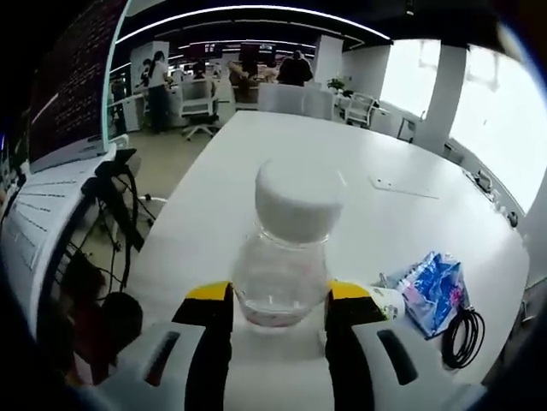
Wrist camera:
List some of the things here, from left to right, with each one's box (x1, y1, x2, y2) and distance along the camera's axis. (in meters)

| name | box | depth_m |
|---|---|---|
| white office chair | [180, 79, 220, 141] | 2.049 |
| computer monitor | [239, 43, 276, 63] | 2.204 |
| white office chair | [258, 83, 305, 116] | 0.853 |
| white office chair | [303, 87, 335, 121] | 0.875 |
| green potted plant | [327, 78, 345, 94] | 2.830 |
| white office chair | [344, 92, 379, 128] | 2.712 |
| white paper cup | [362, 286, 405, 319] | 0.134 |

